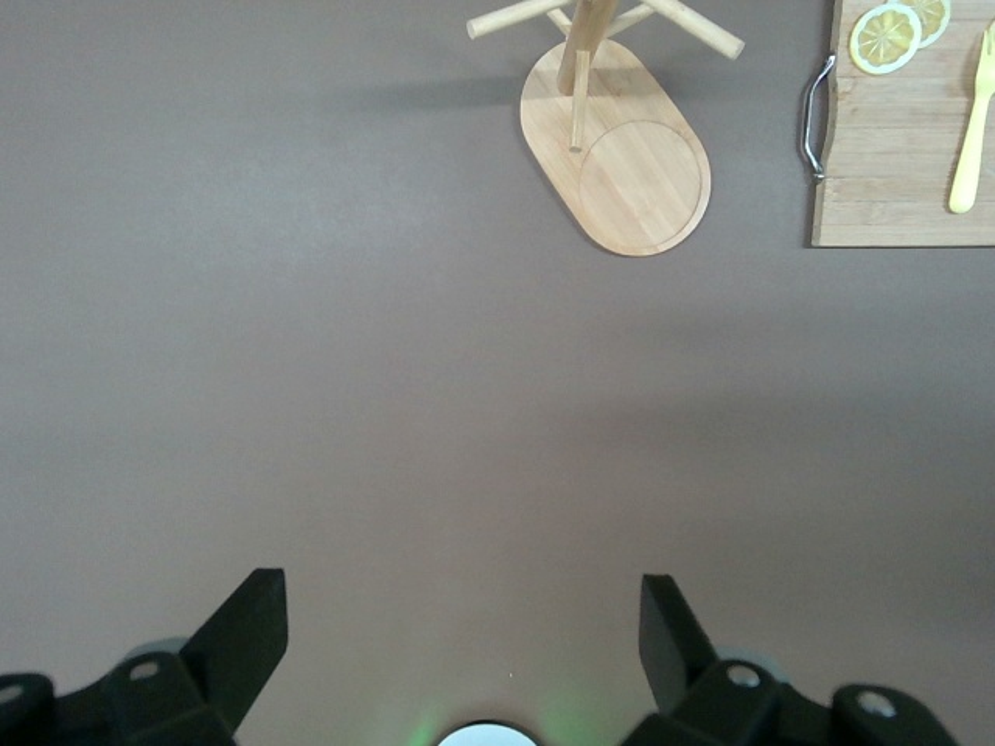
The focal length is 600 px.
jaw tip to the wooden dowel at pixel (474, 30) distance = 30.7 cm
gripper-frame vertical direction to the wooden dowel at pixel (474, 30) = up
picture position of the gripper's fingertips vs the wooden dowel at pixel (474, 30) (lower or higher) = lower
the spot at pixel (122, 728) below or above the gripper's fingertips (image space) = below
